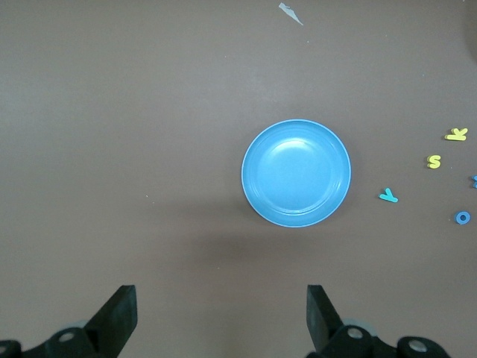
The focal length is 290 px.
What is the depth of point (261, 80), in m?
0.53
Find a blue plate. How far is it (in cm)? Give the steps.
Pixel: (297, 165)
Edges: (241, 173), (350, 173)
Size in pixels = 350 - 241 = 109 px
True size ≈ 19.6 cm
Distance = focal length · true size / size in pixels = 290 · 19.6 / 109 = 52.1 cm
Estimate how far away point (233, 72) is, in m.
0.53
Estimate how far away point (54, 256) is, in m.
0.59
